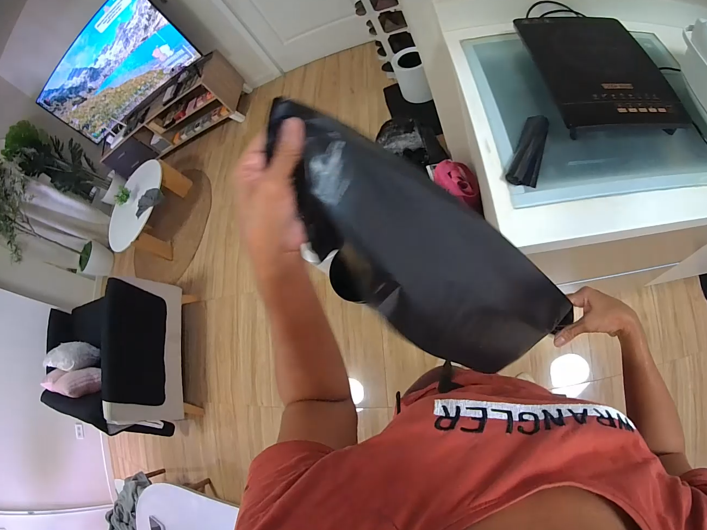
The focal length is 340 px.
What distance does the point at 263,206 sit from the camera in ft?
0.78

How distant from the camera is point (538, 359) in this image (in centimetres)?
110.8

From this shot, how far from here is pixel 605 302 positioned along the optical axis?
34.8cm

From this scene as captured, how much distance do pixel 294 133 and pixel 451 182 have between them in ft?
2.87

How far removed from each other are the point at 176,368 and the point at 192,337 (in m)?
0.30

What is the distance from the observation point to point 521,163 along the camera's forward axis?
0.47 m

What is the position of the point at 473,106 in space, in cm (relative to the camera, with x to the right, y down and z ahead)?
(22.2, -31.0, 56.3)

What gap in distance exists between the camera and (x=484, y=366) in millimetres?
369

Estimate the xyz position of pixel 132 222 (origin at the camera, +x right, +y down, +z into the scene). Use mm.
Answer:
(-1432, -281, 1801)

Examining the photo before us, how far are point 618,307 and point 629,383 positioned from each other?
106 mm

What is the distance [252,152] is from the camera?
0.799ft

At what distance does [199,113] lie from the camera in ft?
7.00

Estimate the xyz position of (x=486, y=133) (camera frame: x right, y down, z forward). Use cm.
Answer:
(23.0, -23.8, 53.2)

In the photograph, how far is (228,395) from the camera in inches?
63.71

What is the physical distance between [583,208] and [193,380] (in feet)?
6.75

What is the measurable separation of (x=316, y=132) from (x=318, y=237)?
0.286 feet

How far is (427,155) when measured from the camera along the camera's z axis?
4.356 feet

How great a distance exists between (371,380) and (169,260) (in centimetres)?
160.4
